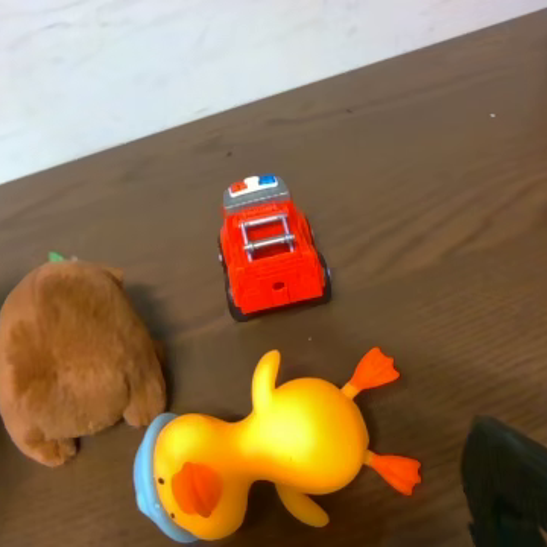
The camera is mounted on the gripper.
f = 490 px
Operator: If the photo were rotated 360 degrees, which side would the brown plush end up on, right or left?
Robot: left
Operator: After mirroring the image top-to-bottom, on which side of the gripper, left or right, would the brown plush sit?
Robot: left
